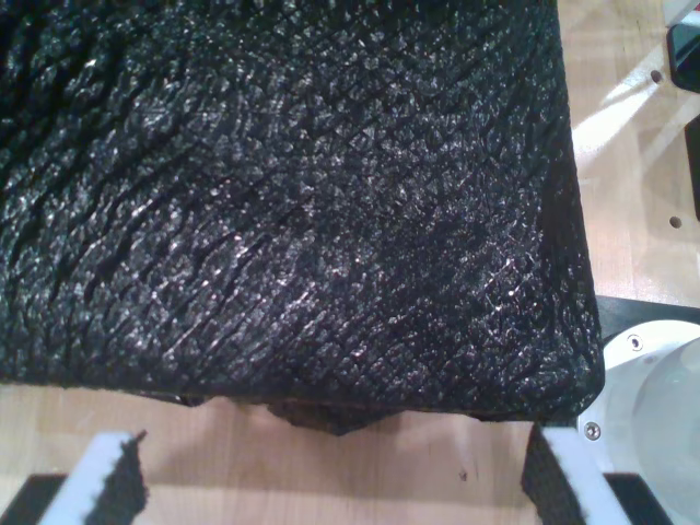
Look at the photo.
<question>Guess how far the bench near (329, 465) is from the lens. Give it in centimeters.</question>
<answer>31.5</answer>
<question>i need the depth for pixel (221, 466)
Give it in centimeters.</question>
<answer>30.6</answer>
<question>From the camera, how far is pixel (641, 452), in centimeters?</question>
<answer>30.1</answer>
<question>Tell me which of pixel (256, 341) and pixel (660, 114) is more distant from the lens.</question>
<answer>pixel (660, 114)</answer>
